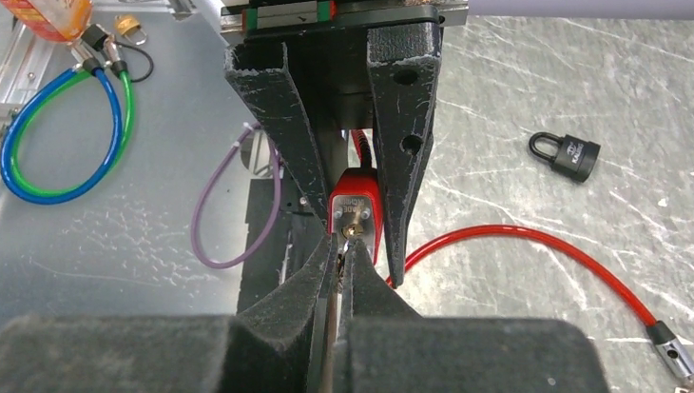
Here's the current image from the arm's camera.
(1) depth from camera for the point at (95, 324)
A) 2.2cm
B) 3.4cm
C) 1.4cm
Solution: B
(2) I'd like to know how much farther the point at (619, 40) is than the point at (635, 368) from where the camera is.
A) 8.4cm
B) 17.2cm
Solution: B
(3) Is the point at (658, 10) in excess of 30cm from the lens?
A) Yes
B) No
Solution: A
(4) how far between the point at (658, 10) and the point at (187, 242)
A) 82.8cm
B) 149.0cm
Solution: A
(5) is the point at (280, 269) further away than 30cm from cam
A) No
B) Yes
Solution: B
